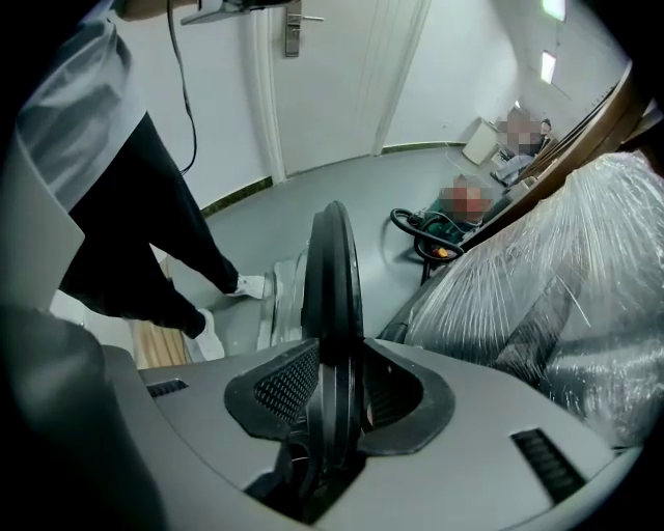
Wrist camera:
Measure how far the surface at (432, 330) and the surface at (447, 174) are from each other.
Roughly 195.5 centimeters.
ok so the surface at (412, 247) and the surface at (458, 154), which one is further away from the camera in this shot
The surface at (458, 154).
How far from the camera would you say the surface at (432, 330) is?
Roughly 41.6 centimeters.
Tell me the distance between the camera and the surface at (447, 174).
Roughly 150.6 centimeters.
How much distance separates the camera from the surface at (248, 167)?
Roughly 83.4 centimeters.
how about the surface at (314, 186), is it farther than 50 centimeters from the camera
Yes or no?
Yes.
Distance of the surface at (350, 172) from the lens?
Roughly 121.2 centimeters.
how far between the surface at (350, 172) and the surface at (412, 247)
Roughly 79.8 centimeters.
